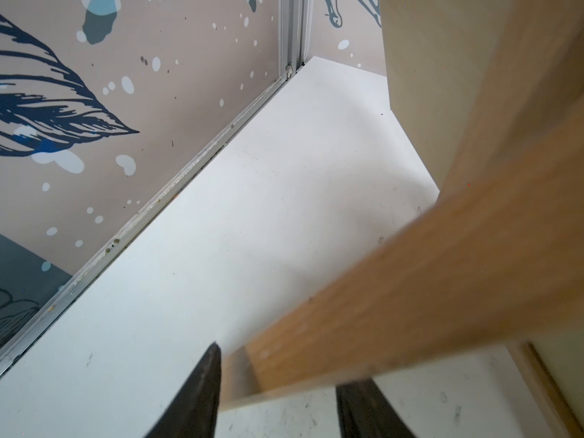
- less depth (the spot at [255, 298] vs the spot at [88, 222]): the spot at [255, 298]
- nearer of the spot at [77, 414] and the spot at [47, 280]: the spot at [77, 414]
- the spot at [41, 290] observed depth: 9.0 inches
- the spot at [43, 226] depth from viewpoint: 8.2 inches
- the spot at [104, 286] distance from viewpoint: 7.9 inches
- the spot at [88, 222] ↔ the spot at [43, 226] distance: 1.5 inches
